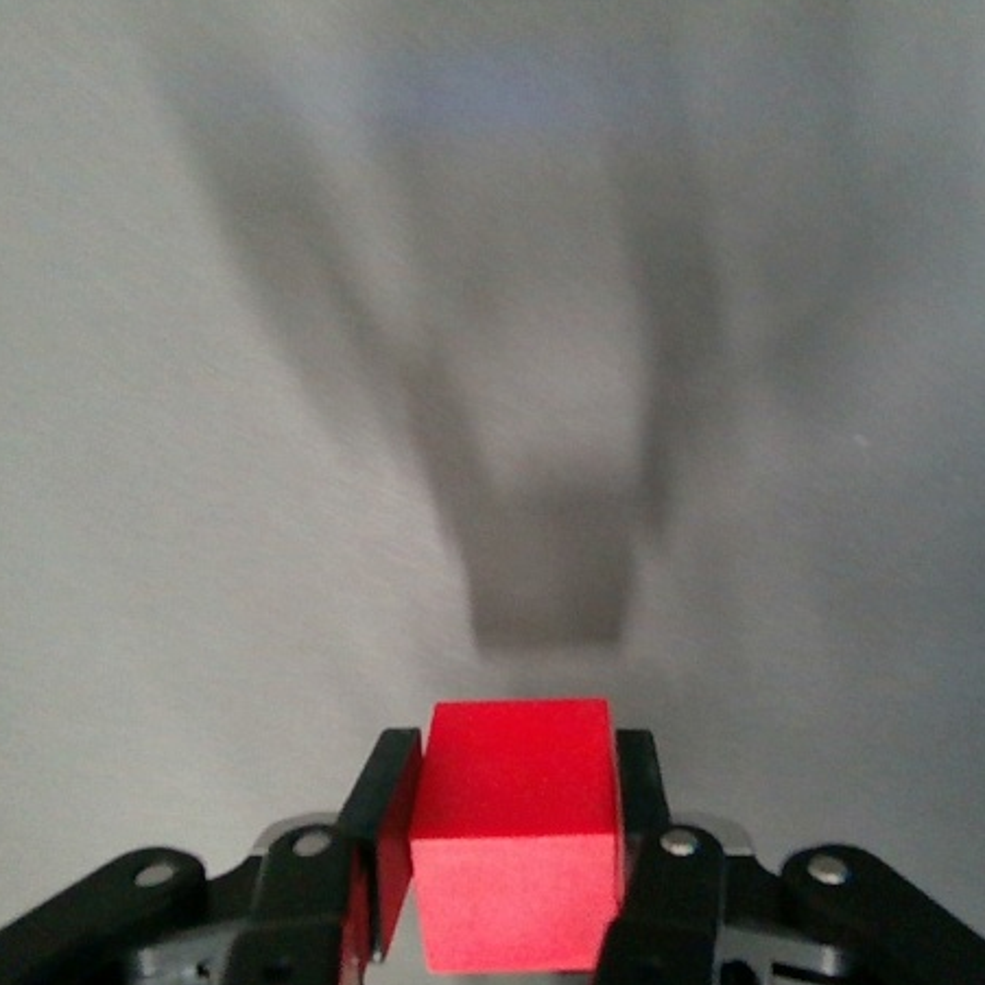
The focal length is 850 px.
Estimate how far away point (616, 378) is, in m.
0.172
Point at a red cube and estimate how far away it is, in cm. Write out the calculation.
Pixel: (516, 817)
Endpoints: (514, 701), (520, 969)
Span in the image = sqrt((520 - 514)**2 + (969 - 701)**2) = 268 px
Real span ~ 4.6 cm
Depth = focal length * real span / span in the image = 850 * 4.6 / 268 = 14.6 cm
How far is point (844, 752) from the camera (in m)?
0.217
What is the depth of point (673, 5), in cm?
14.2
